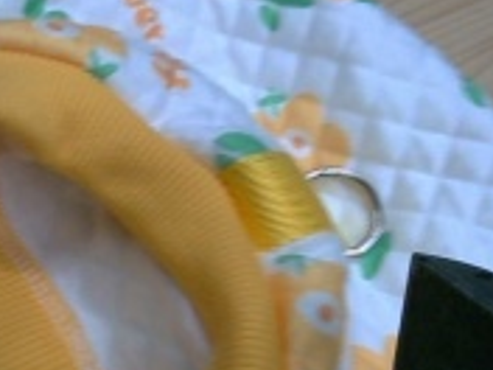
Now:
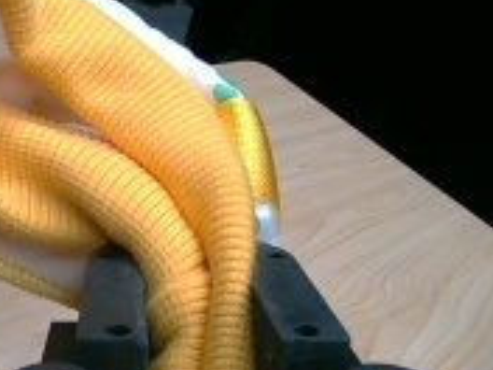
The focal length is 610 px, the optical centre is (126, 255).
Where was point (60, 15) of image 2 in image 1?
moved
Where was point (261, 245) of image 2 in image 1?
moved
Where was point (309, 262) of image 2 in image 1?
[421, 29]
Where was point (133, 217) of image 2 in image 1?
moved
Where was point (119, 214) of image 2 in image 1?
moved
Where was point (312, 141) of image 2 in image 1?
out of view
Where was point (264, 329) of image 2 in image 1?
on the gripper
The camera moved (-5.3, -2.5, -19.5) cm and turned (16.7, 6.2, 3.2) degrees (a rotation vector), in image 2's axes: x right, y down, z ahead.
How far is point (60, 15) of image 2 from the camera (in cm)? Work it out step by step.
Same point in image 1: it moved, so can't triangulate
Depth by eye ≈ 9.9 cm
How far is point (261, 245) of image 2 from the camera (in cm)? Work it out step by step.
Same point in image 1: it moved, so can't triangulate
Depth by eye ≈ 10.3 cm
